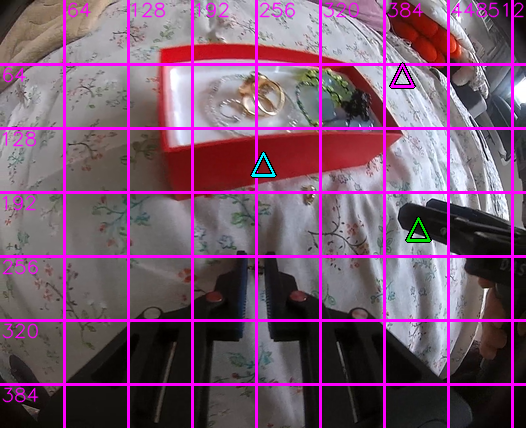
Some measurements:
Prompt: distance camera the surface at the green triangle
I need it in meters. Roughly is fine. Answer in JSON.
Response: {"value_m": 0.10}

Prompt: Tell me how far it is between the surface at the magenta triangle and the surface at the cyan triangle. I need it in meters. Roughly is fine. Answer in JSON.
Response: {"value_m": 0.46}

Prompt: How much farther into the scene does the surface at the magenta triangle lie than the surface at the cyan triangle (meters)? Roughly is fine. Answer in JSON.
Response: {"value_m": 0.17}

